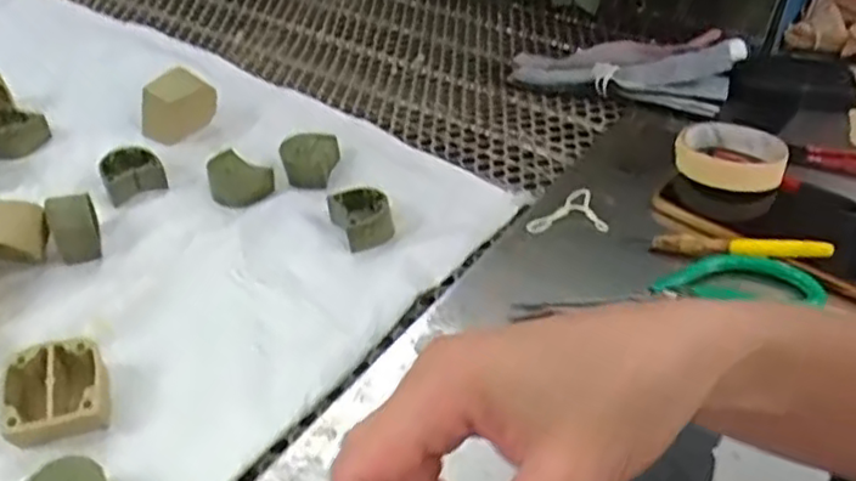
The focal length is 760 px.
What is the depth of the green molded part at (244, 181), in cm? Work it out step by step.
Opposite edges: (207, 177), (274, 177)
Physical size: about 5.2 cm
Apparent size = 274 - 207 = 67 px
Depth = focal length * physical size / apparent size = 760 * 5.2 / 67 = 59.0 cm
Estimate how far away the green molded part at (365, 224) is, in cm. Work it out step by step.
Opposite edges: (353, 188), (369, 249)
Physical size: about 4.6 cm
Apparent size = sqrt((369 - 353)^2 + (249 - 188)^2) = 63 px
Depth = focal length * physical size / apparent size = 760 * 4.6 / 63 = 55.5 cm
